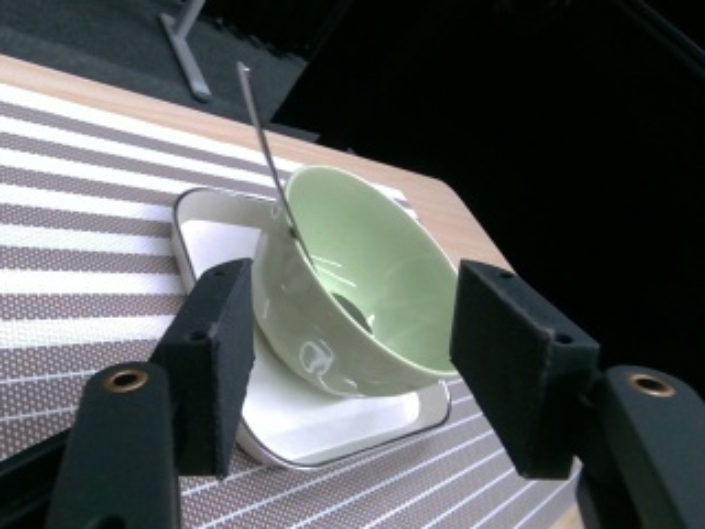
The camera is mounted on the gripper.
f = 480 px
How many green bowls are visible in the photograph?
One
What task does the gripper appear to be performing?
Grasping or placing tableware
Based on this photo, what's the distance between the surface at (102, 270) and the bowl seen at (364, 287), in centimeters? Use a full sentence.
The surface at (102, 270) and the bowl seen at (364, 287) are 14.8 cm apart.
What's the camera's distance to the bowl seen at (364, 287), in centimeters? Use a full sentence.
The estimated depth of the bowl seen at (364, 287) from the camera is 29.2 cm.
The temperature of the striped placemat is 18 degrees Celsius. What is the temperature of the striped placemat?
The temperature of the striped placemat is 18 degrees Celsius.
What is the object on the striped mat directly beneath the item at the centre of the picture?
It is a white rectangular tray with a dark rim.
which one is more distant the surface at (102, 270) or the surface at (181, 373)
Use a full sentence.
When the surface at (102, 270) and the surface at (181, 373) are compared by camera distance, the farther is the surface at (102, 270).
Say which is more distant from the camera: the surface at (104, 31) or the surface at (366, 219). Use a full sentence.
Given the surface at (104, 31) and the surface at (366, 219), the farther one from the lens is the surface at (104, 31).
